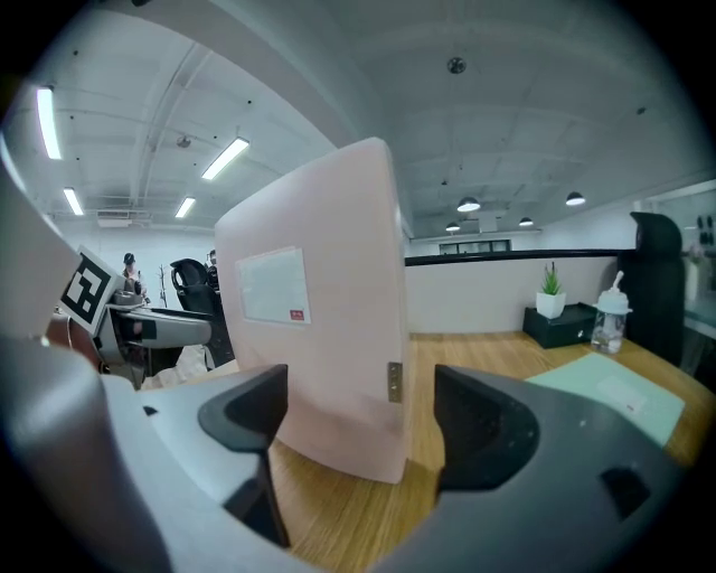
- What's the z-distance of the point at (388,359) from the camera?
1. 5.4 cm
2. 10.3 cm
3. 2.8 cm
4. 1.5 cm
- 2
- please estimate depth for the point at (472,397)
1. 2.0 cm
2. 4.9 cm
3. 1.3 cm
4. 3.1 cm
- 2
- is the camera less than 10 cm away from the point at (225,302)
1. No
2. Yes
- 1
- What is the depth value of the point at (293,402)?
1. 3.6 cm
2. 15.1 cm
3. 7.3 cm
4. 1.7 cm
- 2
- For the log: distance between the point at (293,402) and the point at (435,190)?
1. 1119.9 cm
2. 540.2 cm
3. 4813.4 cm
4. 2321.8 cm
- 2
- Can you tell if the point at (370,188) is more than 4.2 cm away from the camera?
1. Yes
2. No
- 1
